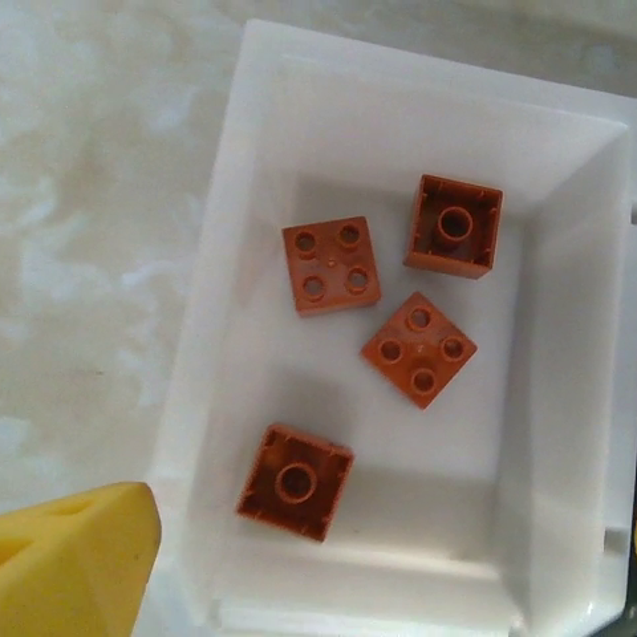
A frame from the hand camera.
Input: How far into the scene is the brown-orange lego located at (297, 478), counting from the camera?
Output: 7 inches
Input: Would a 0.7 inches slot accommodate the brown-orange lego located at (297, 478) widthwise? Write 1 for yes and 0 for no.
Output: 0
